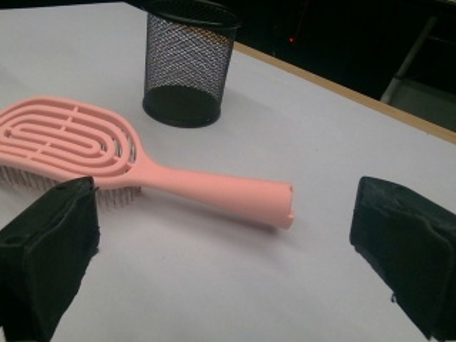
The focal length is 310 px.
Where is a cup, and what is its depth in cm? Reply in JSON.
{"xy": [191, 24], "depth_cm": 24.4}
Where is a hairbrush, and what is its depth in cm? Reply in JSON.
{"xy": [56, 138], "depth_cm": 20.5}
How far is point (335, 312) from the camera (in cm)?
17.6
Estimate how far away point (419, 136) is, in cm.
37.4
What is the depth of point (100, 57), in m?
0.404
